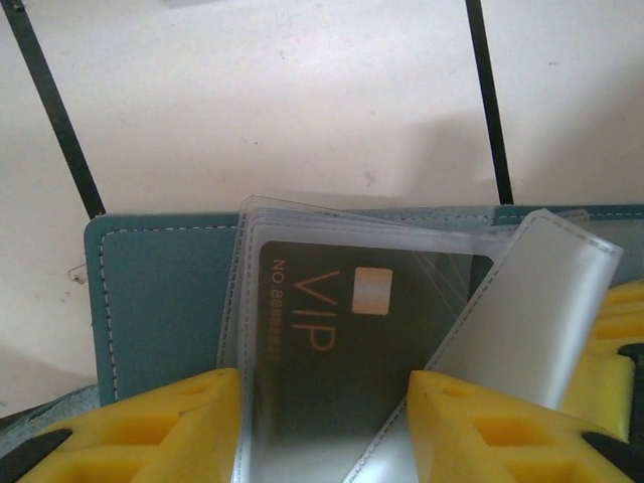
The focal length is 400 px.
Input: Looking at this photo, what's the depth of the credit card at (x=332, y=332)? Reply in plain English.
Output: I'd estimate 0.094 m.
Input: Kindly provide the distance between the credit card at (x=332, y=332) and the surface at (x=379, y=199). Reply in plain English.
Output: Straight line: 0.035 m.
Input: What's the z-distance of the surface at (x=222, y=298) from the camera? Reply in plain English.
Output: Looks like 0.096 m.
Input: What's the z-distance of the surface at (x=280, y=133) from the camera? Reply in plain English.
Output: Roughly 0.094 m.
Input: Quick check: how far is the surface at (x=222, y=298) from the open card holder at (x=161, y=302)? Reply in plain English.
Output: I'd say 0.014 m.
Input: What's the distance from my viewpoint to the surface at (x=476, y=316)? Reply in plain English.
Output: Looks like 0.095 m.
Input: the depth at the open card holder at (x=161, y=302)? Reply in plain English.
Output: Looks like 0.094 m.
